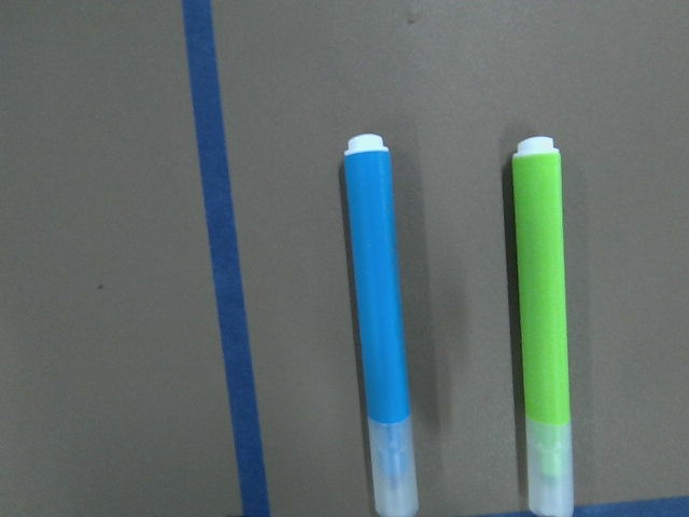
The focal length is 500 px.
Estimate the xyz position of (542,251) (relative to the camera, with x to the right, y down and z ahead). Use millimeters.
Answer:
(66, -2, 165)

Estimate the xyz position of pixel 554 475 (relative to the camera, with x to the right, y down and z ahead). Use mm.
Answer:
(74, 77, 173)

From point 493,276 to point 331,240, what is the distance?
0.196 ft

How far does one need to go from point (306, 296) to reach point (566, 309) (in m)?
0.09

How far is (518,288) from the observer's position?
0.585 ft

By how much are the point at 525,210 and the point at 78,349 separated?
16.5cm

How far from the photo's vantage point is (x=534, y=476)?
0.579ft

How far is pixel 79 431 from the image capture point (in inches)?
7.16

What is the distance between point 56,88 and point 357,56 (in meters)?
0.11

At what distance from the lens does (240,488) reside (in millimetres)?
184

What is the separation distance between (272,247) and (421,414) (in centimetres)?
8.1

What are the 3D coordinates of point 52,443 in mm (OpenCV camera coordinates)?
(-108, 69, 182)

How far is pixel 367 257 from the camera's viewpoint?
0.540 feet

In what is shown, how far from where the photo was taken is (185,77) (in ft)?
0.57

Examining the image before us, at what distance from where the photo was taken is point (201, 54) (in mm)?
172

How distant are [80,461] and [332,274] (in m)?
0.12

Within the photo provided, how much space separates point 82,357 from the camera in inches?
7.07

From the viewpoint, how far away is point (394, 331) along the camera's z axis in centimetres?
16.7
